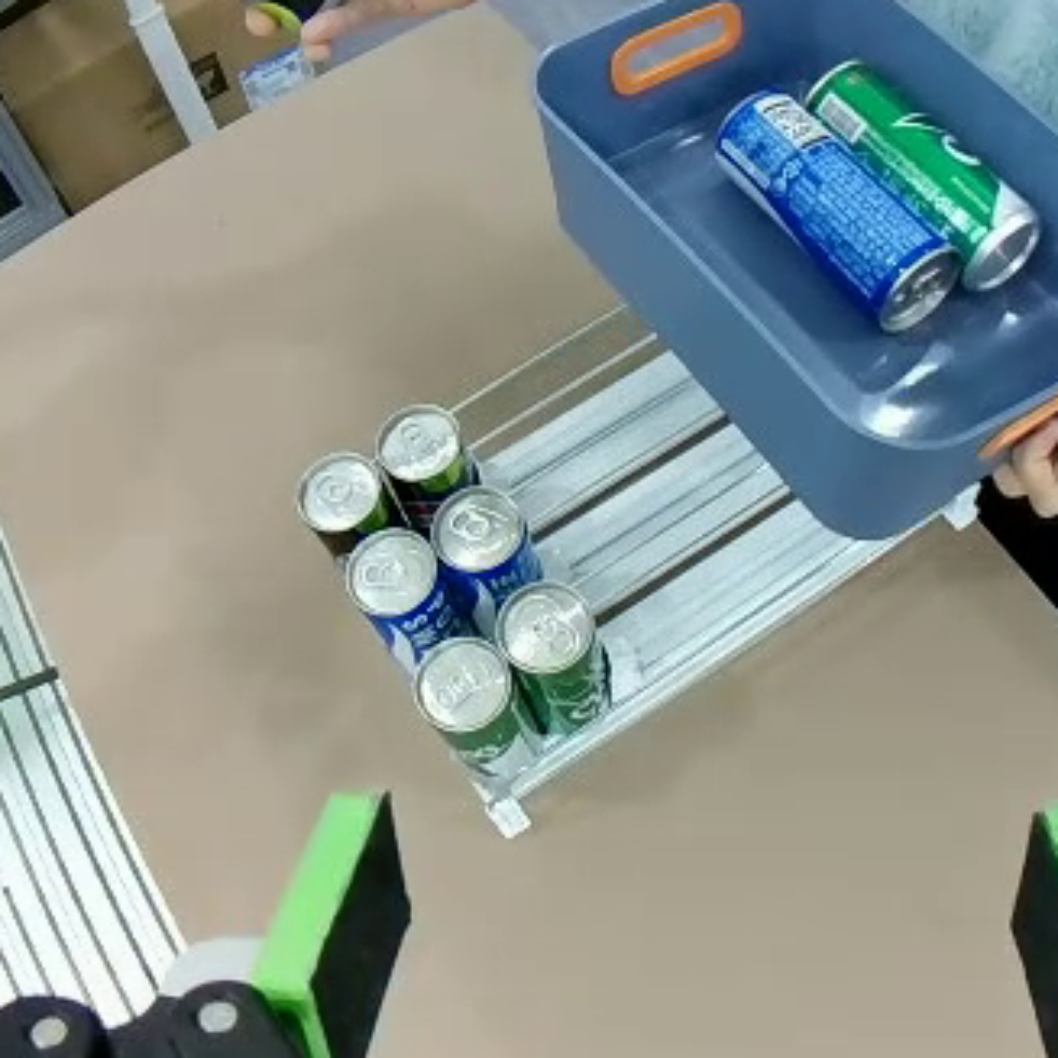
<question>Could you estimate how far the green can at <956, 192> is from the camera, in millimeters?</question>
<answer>around 528mm</answer>
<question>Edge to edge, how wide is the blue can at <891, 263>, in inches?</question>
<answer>around 1.9in</answer>
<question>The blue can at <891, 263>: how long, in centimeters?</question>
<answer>around 13.8cm</answer>
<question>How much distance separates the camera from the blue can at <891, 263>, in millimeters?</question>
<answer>around 511mm</answer>
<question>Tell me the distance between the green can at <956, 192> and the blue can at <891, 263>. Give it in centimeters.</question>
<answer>around 5.6cm</answer>
